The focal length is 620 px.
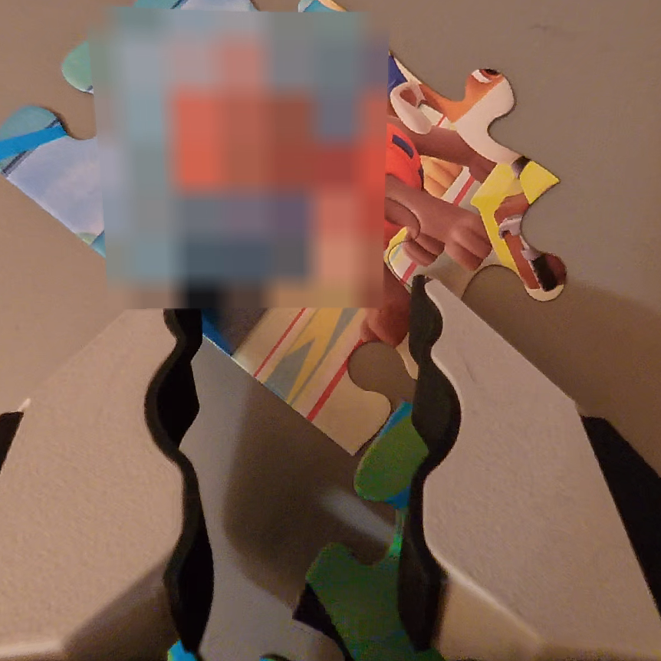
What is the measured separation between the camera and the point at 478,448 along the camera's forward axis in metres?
0.088

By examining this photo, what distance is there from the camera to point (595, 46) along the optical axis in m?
0.169

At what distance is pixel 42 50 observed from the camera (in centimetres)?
16.0

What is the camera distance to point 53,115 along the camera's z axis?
0.516 ft

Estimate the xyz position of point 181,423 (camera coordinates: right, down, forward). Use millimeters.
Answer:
(-25, 16, 102)

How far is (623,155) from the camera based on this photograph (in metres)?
0.165

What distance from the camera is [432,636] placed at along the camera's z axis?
7.7cm

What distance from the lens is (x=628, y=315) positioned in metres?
0.159

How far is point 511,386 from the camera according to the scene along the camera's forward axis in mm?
100

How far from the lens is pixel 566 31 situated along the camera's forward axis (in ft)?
0.554
